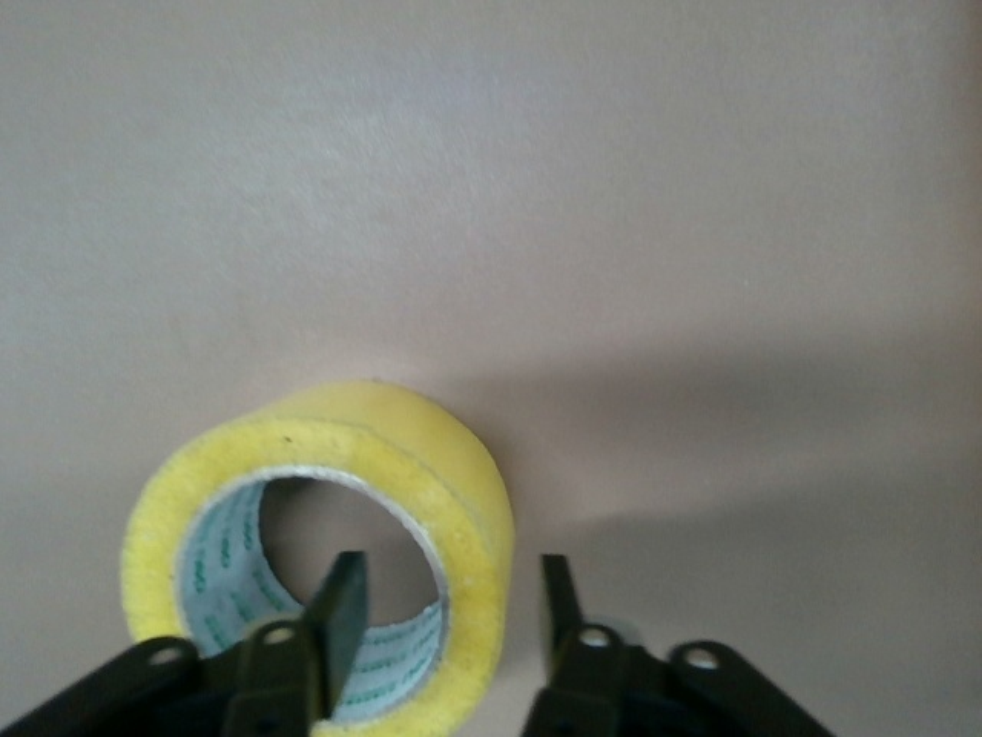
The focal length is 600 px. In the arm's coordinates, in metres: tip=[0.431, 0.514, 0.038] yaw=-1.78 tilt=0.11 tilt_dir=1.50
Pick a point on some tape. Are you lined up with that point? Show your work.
Tape: pixel (461, 461)
Where the gripper would land: (455, 587)
Error right in the picture ≈ 0.000 m
Error up in the picture ≈ 0.031 m
Picture right, in the arm's axes = (cos(yaw), sin(yaw)) = (cos(-1.78), sin(-1.78)) = (-0.208, -0.978)
Picture up, in the arm's axes = (-sin(yaw), cos(yaw)) = (0.978, -0.208)
Move = error right × picture right + error up × picture up = 0.000 × (-0.208, -0.978) + 0.031 × (0.978, -0.208) = (0.030, -0.006) m
Goal = tip + move = (0.431, 0.514) + (0.030, -0.006) = (0.461, 0.508) m
Distance to move = √(0.030² + (-0.006)²) = 0.031 m
Lined up (within 0.02 m)? 0.031 ≥ 0.02, so no
